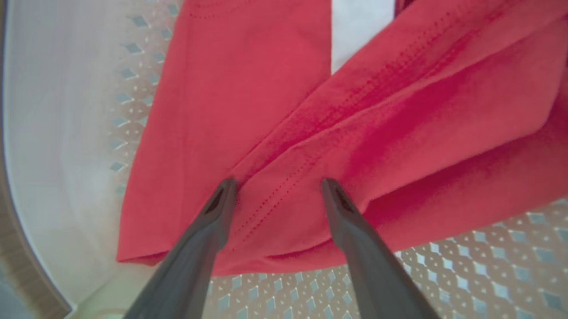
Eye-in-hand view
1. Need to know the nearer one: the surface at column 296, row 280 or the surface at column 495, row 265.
The surface at column 495, row 265.
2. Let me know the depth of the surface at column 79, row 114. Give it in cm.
10.2 centimeters.
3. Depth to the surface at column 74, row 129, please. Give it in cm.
10.3 centimeters.
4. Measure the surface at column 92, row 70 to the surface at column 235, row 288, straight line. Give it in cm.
14.2 centimeters.
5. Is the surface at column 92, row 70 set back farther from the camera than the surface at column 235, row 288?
No.
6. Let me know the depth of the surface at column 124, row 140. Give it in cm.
12.7 centimeters.
